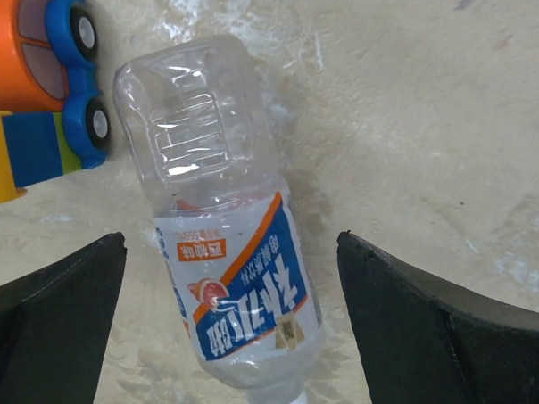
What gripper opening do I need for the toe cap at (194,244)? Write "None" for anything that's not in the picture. None
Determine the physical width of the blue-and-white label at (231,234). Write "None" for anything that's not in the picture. Looks like 5.8 cm.
